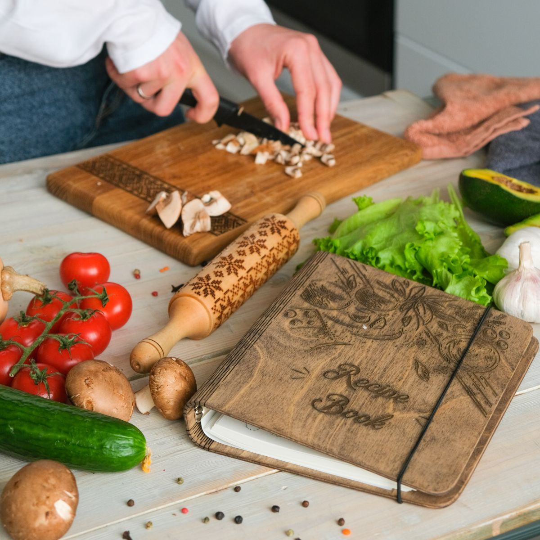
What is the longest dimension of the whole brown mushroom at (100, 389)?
0.047m.
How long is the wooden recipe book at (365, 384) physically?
Roughly 0.219m.
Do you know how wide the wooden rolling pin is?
roughly 0.039m
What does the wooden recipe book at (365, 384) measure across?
0.150m, roughly.
